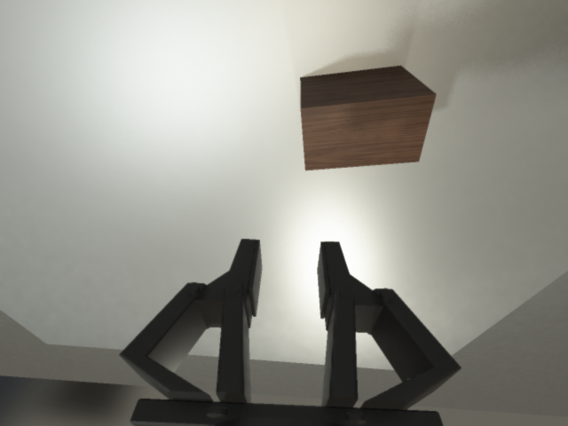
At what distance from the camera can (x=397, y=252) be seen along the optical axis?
419 mm

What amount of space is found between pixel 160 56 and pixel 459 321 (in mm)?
709

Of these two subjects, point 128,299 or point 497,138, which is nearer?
point 497,138

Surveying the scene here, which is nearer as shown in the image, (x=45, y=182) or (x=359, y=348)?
(x=45, y=182)

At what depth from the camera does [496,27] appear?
8.66 inches

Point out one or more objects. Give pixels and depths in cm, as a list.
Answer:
- block (364,118): 19.3 cm

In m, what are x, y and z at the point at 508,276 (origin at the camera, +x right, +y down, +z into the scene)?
(0.392, 0.111, 0.448)

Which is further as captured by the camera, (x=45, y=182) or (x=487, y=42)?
(x=45, y=182)

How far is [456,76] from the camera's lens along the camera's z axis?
9.68 inches

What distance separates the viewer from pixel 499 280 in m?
0.458

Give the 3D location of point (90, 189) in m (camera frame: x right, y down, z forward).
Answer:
(-0.270, -0.033, 0.360)

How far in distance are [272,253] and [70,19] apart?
36.0 centimetres

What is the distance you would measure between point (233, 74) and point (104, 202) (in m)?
0.273

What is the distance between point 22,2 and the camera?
0.223 metres

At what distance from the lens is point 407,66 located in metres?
0.242

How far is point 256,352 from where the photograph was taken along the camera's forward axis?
0.735m

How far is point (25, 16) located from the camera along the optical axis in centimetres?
22.9

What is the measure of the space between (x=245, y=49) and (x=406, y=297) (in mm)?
502
